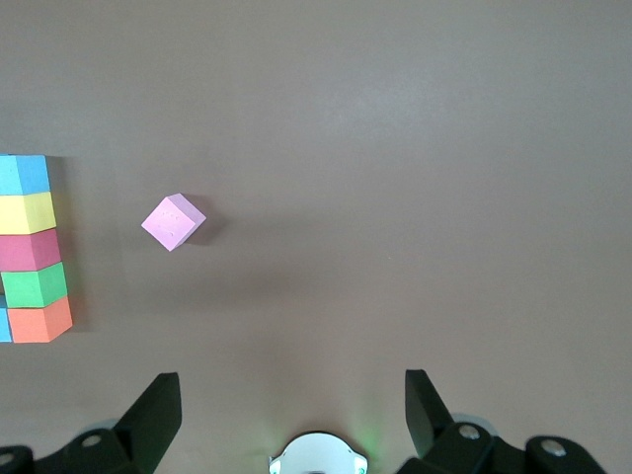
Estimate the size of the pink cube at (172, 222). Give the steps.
Actual size ≈ 7.6 cm
Edges: (156, 239), (190, 203)
Size in pixels = √((190 - 156)² + (239 - 203)²) = 50 px
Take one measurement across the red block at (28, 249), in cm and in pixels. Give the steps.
Actual size ≈ 5.6 cm
Edges: (26, 235), (31, 270)
Size in pixels = √((31 - 26)² + (270 - 235)²) = 35 px
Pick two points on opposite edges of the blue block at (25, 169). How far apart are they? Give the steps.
Actual size ≈ 6.0 cm
Edges: (25, 155), (25, 194)
Size in pixels = 194 - 155 = 39 px
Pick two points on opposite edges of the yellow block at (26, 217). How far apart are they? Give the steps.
Actual size ≈ 5.8 cm
Edges: (25, 195), (28, 233)
Size in pixels = √((28 - 25)² + (233 - 195)²) = 38 px
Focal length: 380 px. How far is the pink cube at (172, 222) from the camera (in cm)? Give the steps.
Distance = focal length × actual size / size in pixels = 380 × 7.6 / 50 = 57.8 cm
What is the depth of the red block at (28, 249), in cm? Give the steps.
Distance = focal length × actual size / size in pixels = 380 × 5.6 / 35 = 60.8 cm
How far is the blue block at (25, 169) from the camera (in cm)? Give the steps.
Distance = focal length × actual size / size in pixels = 380 × 6.0 / 39 = 58.5 cm
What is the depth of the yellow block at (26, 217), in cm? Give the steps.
Distance = focal length × actual size / size in pixels = 380 × 5.8 / 38 = 58.0 cm
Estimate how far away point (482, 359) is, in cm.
69.4
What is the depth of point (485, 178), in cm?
62.2
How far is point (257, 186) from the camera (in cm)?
63.0
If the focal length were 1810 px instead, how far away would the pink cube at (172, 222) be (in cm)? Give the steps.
Distance = focal length × actual size / size in pixels = 1810 × 7.6 / 50 = 275.1 cm
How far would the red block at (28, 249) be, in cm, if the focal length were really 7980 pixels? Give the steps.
Distance = focal length × actual size / size in pixels = 7980 × 5.6 / 35 = 1276.8 cm
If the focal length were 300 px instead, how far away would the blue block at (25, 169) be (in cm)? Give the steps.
Distance = focal length × actual size / size in pixels = 300 × 6.0 / 39 = 46.2 cm
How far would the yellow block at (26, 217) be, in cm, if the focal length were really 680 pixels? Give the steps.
Distance = focal length × actual size / size in pixels = 680 × 5.8 / 38 = 103.8 cm
